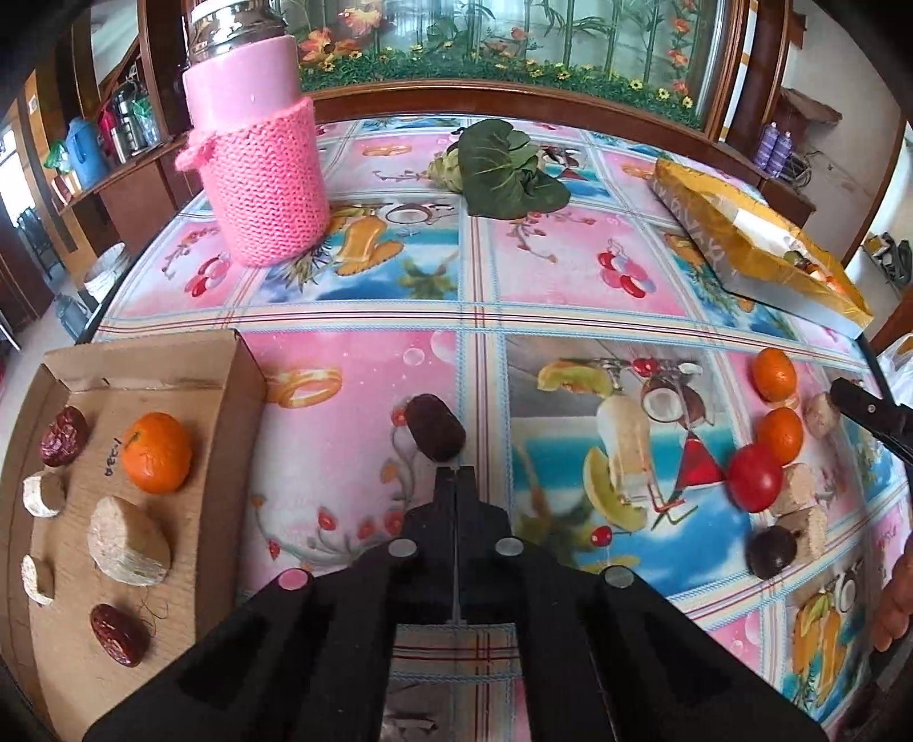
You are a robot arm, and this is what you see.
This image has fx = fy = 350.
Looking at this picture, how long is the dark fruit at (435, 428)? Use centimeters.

3.0 centimeters

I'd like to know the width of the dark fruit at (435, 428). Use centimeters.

1.8 centimeters

